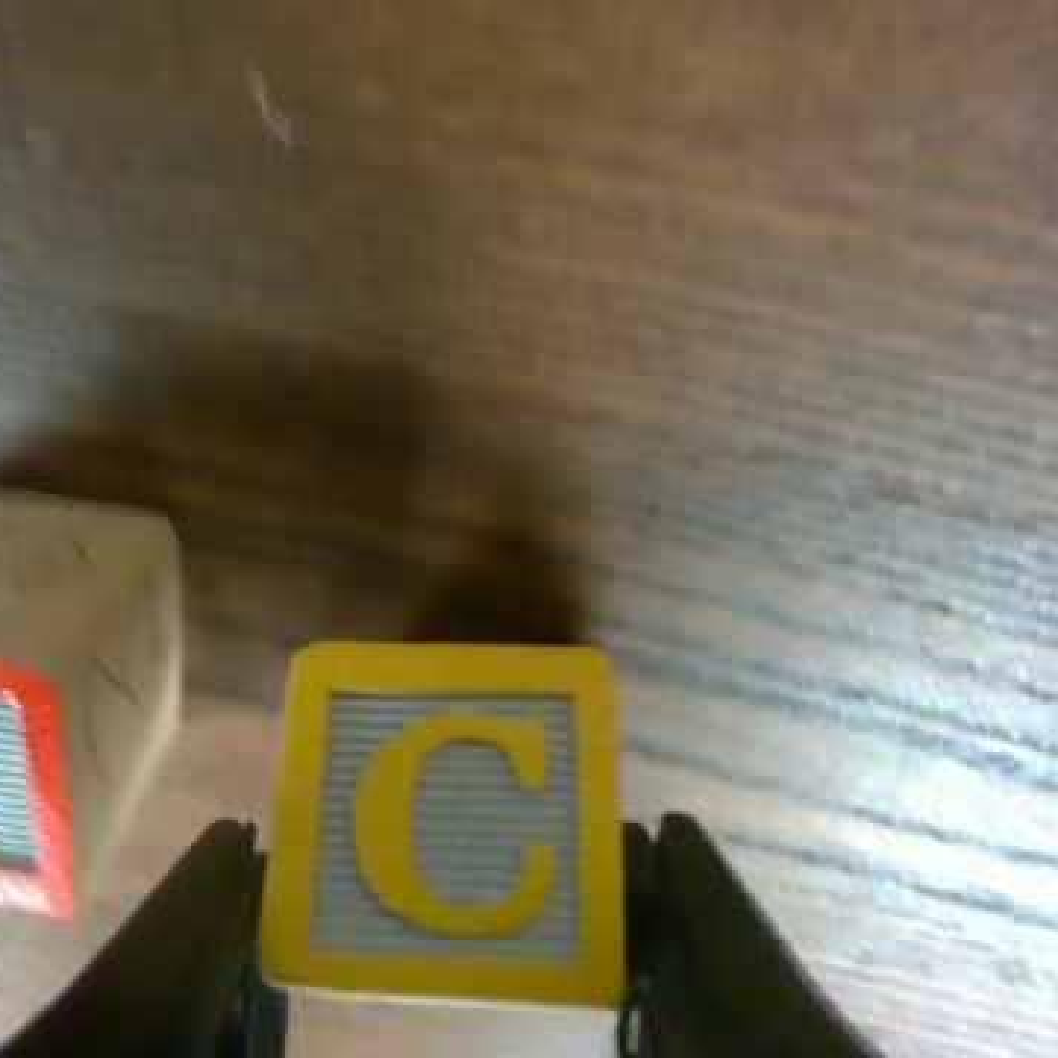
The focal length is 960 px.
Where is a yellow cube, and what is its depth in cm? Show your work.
Pixel: (445, 865)
Endpoints: (440, 994), (447, 645)
Size in pixels = sqrt((447 - 440)^2 + (994 - 645)^2) = 349 px
True size: about 3.0 cm
Depth = focal length * true size / size in pixels = 960 * 3.0 / 349 = 8.3 cm
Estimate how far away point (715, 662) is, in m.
0.105
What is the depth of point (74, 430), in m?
0.104
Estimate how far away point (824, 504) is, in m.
0.096
